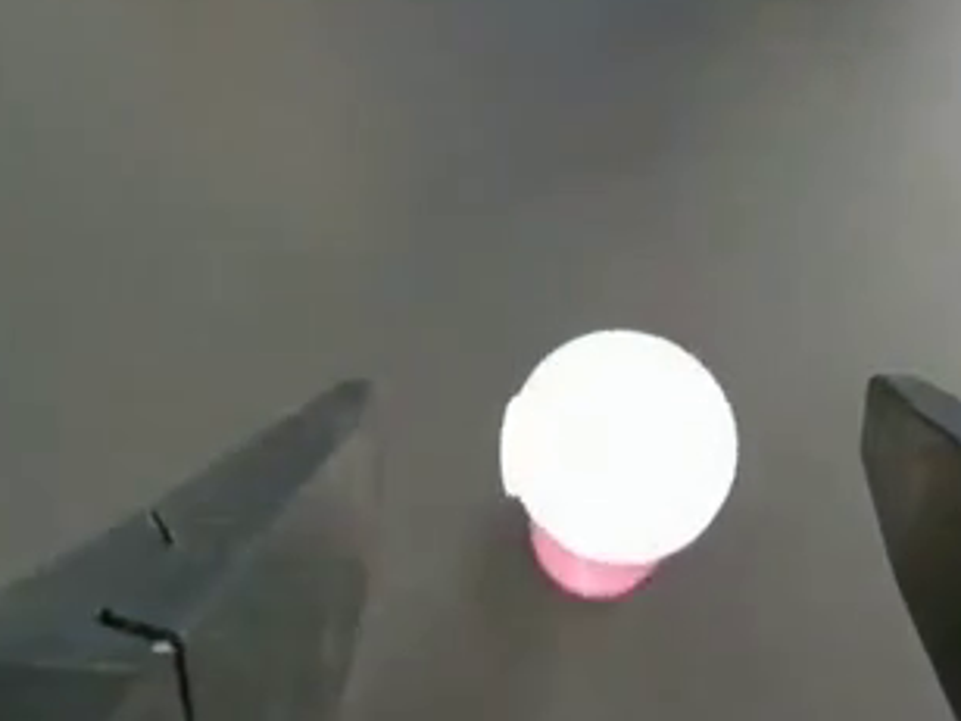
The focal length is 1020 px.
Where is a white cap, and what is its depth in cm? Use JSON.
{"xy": [622, 454], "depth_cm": 11.7}
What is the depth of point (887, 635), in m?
0.170
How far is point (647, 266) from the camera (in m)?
0.200
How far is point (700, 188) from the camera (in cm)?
20.8
